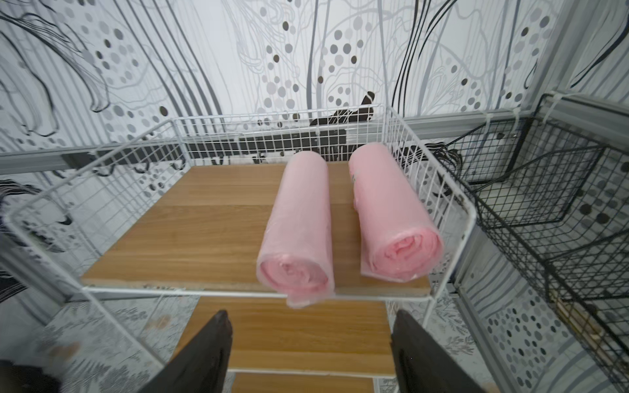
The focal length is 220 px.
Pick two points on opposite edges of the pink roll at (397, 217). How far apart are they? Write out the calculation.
Physical span: about 11.2 cm
Edge pixels: (390, 154), (404, 281)
Apparent span = sqrt((404 - 390)^2 + (281 - 154)^2) = 128 px
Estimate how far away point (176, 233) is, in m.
0.22
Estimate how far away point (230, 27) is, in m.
0.33
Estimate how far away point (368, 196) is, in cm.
18.1
